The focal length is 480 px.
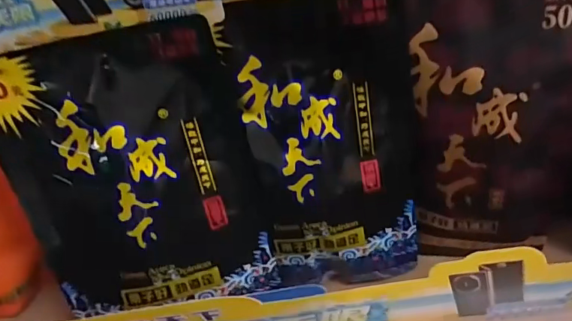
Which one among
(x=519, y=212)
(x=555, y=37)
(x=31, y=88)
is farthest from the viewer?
(x=519, y=212)

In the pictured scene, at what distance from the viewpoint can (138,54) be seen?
0.955 feet

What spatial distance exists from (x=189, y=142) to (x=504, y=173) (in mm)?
208

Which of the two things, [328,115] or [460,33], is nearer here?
[460,33]

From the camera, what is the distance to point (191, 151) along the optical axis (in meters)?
0.31

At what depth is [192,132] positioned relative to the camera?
0.31 m

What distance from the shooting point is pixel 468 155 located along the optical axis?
30.8 cm

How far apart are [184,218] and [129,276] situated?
5.4cm

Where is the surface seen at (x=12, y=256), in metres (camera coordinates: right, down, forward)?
(-0.206, 0.073, 0.380)

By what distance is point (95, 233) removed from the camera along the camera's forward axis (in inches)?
12.51

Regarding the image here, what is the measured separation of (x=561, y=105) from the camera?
0.28m

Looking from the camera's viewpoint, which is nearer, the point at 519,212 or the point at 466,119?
the point at 466,119

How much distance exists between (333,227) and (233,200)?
71mm

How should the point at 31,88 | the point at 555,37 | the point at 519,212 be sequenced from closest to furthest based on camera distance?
the point at 555,37 → the point at 31,88 → the point at 519,212

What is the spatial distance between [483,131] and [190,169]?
0.19 metres

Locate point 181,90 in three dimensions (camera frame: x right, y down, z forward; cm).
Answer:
(-6.4, -4.3, 30.1)

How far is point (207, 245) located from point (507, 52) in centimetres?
22.5

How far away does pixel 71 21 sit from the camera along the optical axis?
281mm

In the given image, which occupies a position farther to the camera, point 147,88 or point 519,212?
point 519,212

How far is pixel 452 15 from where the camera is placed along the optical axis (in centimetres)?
27.2

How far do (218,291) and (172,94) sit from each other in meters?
0.14

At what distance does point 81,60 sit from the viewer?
292mm

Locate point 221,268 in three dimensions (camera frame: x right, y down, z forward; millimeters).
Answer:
(-44, 74, 331)
